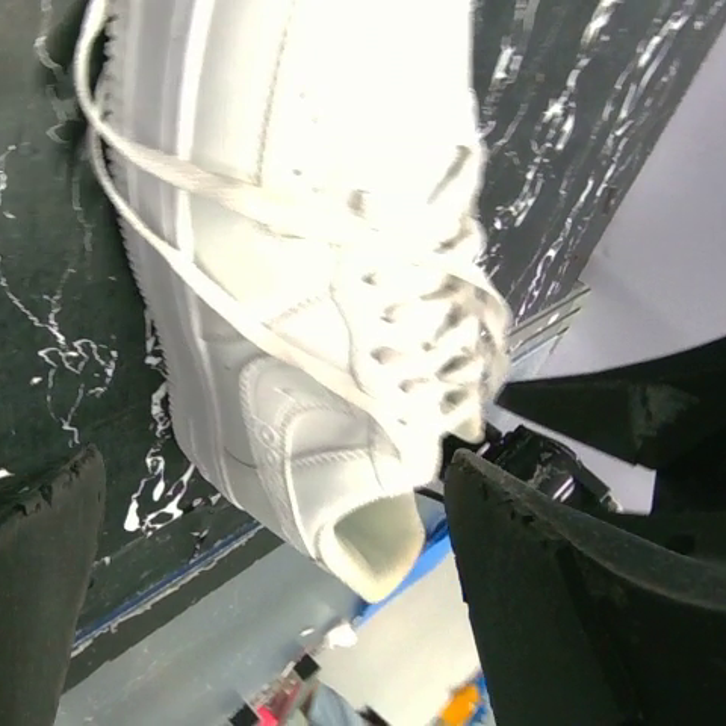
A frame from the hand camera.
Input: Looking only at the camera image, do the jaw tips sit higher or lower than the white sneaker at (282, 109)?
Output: lower
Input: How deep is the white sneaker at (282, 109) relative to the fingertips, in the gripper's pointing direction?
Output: 0.068 metres
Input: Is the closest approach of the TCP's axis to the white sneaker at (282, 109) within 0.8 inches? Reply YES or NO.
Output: NO
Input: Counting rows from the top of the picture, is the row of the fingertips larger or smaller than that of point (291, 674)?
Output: smaller
